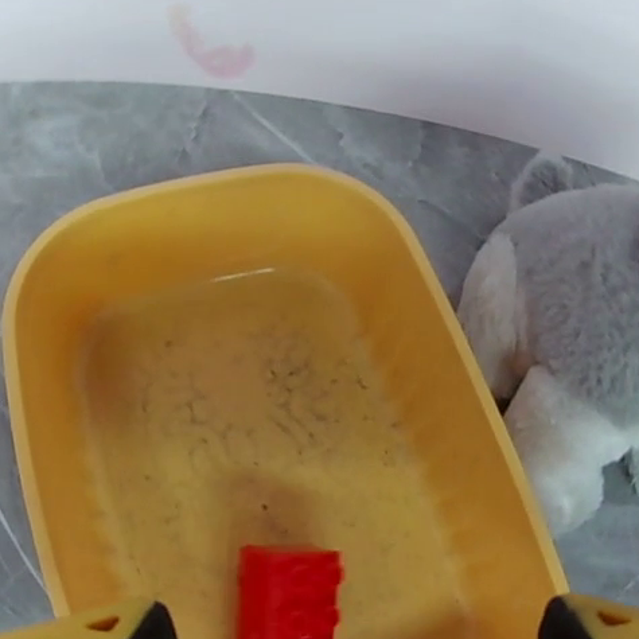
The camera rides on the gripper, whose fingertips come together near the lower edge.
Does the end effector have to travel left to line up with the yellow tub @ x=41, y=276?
Yes

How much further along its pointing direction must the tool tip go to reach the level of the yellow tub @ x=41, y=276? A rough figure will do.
12 centimeters

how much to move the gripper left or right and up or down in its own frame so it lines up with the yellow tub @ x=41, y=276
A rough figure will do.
12 centimeters left, 2 centimeters up

